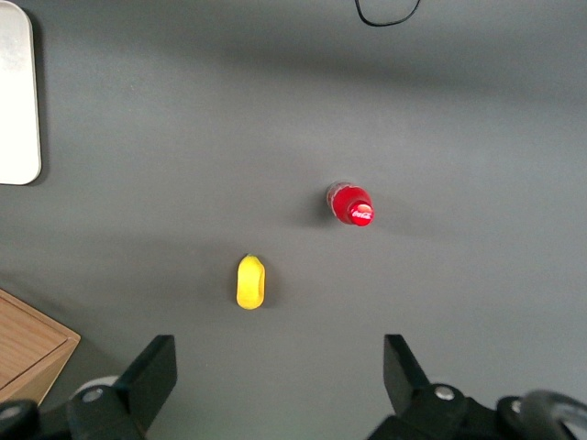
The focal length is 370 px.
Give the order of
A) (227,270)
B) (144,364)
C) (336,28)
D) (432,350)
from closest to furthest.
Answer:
(144,364) < (336,28) < (227,270) < (432,350)

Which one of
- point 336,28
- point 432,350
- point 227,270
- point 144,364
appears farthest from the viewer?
point 432,350

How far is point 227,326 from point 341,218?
0.296 metres

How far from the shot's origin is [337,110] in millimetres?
570

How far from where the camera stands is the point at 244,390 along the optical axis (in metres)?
0.662

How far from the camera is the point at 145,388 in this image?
0.115m

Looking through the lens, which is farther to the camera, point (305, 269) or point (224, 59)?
point (305, 269)

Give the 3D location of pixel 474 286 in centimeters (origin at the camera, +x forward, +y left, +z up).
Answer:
(64.2, -30.8, -12.2)

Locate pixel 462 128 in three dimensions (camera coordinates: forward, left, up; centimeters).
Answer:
(58.5, -26.2, 14.2)

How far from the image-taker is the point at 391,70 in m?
0.561

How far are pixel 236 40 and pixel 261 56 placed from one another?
1.67 inches

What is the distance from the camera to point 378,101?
570 mm

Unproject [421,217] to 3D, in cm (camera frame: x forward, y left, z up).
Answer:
(61.0, -20.5, -0.1)

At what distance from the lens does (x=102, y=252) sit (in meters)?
0.596

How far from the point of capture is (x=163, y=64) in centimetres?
54.2

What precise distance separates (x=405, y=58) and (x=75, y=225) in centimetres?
58.1

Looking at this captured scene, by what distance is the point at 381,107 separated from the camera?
1.878 feet

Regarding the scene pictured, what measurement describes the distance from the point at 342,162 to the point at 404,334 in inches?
13.86

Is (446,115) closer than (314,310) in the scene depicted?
Yes

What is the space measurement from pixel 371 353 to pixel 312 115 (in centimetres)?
43.5

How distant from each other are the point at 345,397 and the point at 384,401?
0.097 metres

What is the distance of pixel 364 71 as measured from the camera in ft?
1.838

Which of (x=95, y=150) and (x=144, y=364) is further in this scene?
(x=95, y=150)
